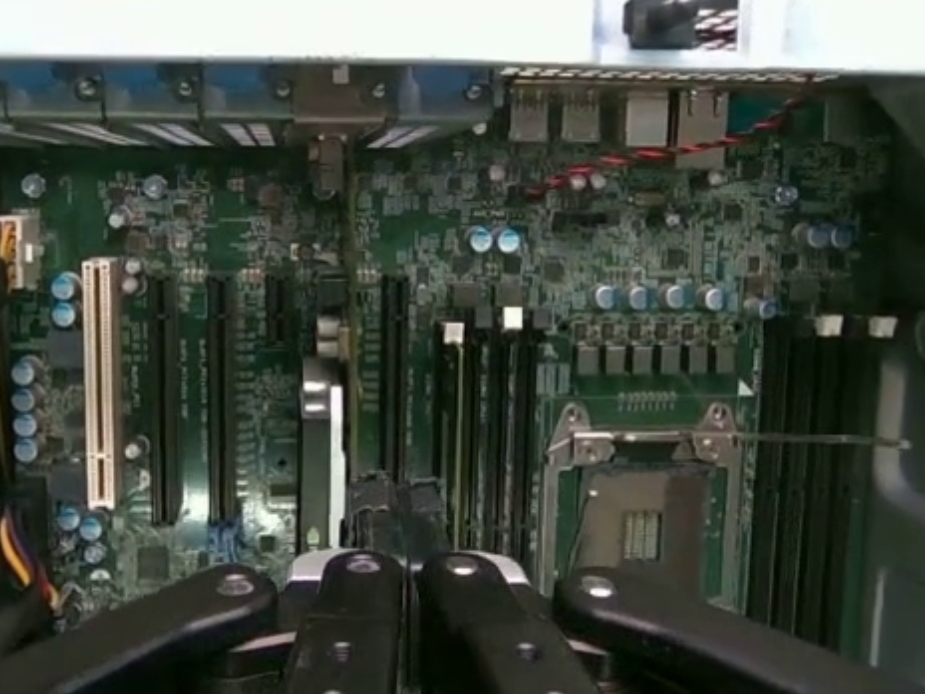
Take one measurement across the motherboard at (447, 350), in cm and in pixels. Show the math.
Actual size ≈ 27.5 cm
Endpoints: (13, 361), (764, 343)
Size in the image = √((764 − 13)² + (361 − 343)²) = 751 px
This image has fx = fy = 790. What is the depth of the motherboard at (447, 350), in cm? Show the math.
Distance = focal length × actual size ÷ size in the image = 790 × 27.5 ÷ 751 = 28.9 cm
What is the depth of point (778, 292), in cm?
29.3
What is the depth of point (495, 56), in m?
0.129
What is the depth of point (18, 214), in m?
0.273
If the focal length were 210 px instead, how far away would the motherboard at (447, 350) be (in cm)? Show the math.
Distance = focal length × actual size ÷ size in the image = 210 × 27.5 ÷ 751 = 7.7 cm
